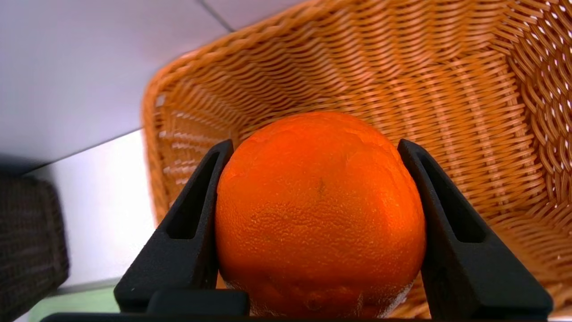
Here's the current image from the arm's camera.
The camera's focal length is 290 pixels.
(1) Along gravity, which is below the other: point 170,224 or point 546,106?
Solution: It's point 546,106.
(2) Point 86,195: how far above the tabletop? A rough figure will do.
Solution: It's 0 centimetres up.
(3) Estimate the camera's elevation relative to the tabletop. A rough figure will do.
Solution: The camera is at 27 centimetres.
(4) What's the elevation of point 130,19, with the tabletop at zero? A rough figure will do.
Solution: It's 15 centimetres up.
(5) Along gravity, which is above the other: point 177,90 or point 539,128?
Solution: It's point 177,90.
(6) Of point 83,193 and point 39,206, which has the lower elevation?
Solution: It's point 83,193.
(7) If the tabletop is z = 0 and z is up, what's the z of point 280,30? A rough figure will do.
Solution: It's 10 centimetres up.
